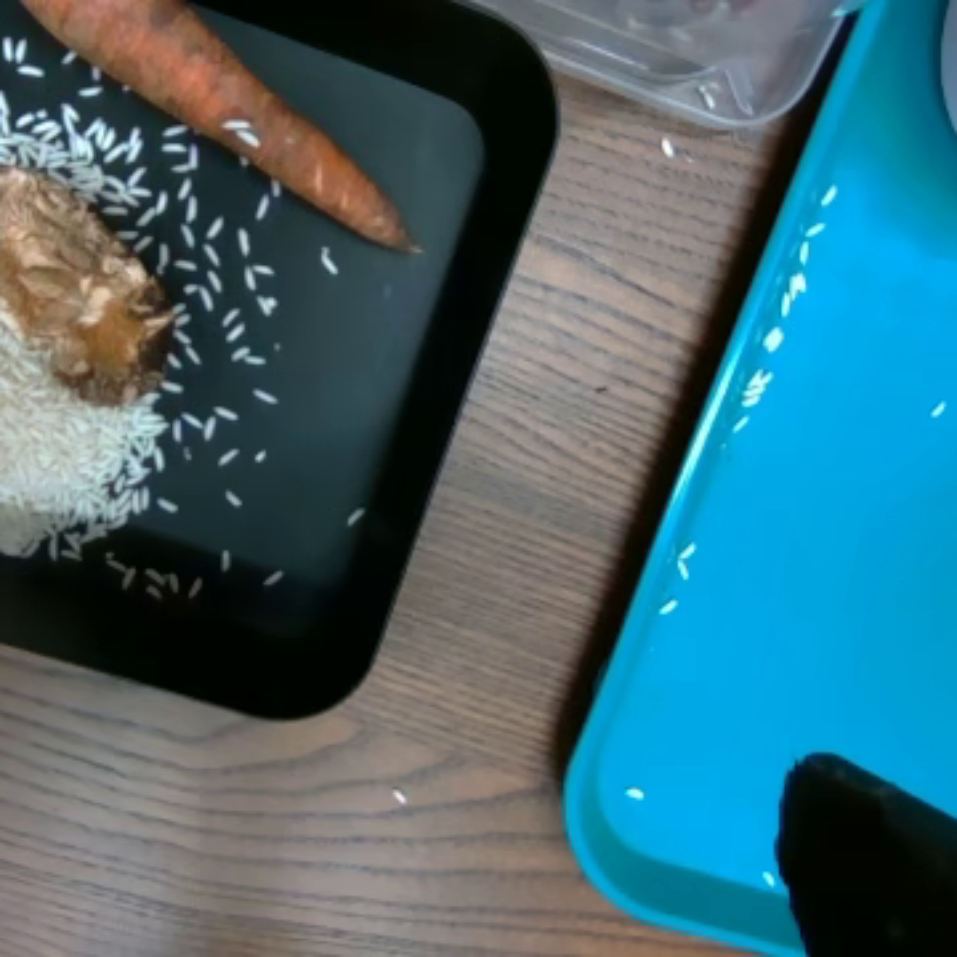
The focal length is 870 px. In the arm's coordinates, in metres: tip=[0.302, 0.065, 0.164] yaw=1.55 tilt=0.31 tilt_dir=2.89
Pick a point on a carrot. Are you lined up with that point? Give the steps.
Carrot: at (147, 41)
Where the gripper would land: (327, 508)
Error right in the picture ≈ -0.047 m
Error up in the picture ≈ 0.124 m
Picture right, in the arm's axes = (cos(yaw), sin(yaw)) = (cos(1.55), sin(1.55)) = (0.021, 1.000)
Picture up, in the arm's axes = (-sin(yaw), cos(yaw)) = (-1.000, 0.021)
Move = error right * picture right + error up * picture up = -0.047 * (0.021, 1.000) + 0.124 * (-1.000, 0.021) = (-0.125, -0.044) m
New position = tip + move = (0.302, 0.065) + (-0.125, -0.044) = (0.177, 0.021) m
Length of the move = sqrt((-0.125)^2 + (-0.044)^2) = 0.133 m
Lined up (within 0.02 m)? 0.133 >= 0.02, so no
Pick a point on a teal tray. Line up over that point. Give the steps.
Teal tray: at (929, 607)
Where the gripper would land: (327, 508)
Error right in the picture ≈ 0.198 m
Error up in the picture ≈ -0.034 m
Picture right, in the arm's axes = (cos(yaw), sin(yaw)) = (cos(1.55), sin(1.55)) = (0.021, 1.000)
Picture up, in the arm's axes = (-sin(yaw), cos(yaw)) = (-1.000, 0.021)
Move = error right * picture right + error up * picture up = 0.198 * (0.021, 1.000) + (-0.034) * (-1.000, 0.021) = (0.038, 0.197) m
New position = tip + move = (0.302, 0.065) + (0.038, 0.197) = (0.340, 0.262) m
Length of the move = sqrt(0.038^2 + 0.197^2) = 0.201 m
Lined up to begin with (within 0.02 m)? 0.201 >= 0.02, so no
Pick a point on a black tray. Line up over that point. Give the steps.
Black tray: at (413, 75)
Where the gripper would land: (327, 508)
Error right in the picture ≈ 0.023 m
Error up in the picture ≈ 0.124 m
Picture right, in the arm's axes = (cos(yaw), sin(yaw)) = (cos(1.55), sin(1.55)) = (0.021, 1.000)
Picture up, in the arm's axes = (-sin(yaw), cos(yaw)) = (-1.000, 0.021)
Move = error right * picture right + error up * picture up = 0.023 * (0.021, 1.000) + 0.124 * (-1.000, 0.021) = (-0.124, 0.026) m
New position = tip + move = (0.302, 0.065) + (-0.124, 0.026) = (0.178, 0.091) m
Length of the move = sqrt((-0.124)^2 + 0.026^2) = 0.127 m
Lined up to begin with (within 0.02 m)? 0.127 >= 0.02, so no
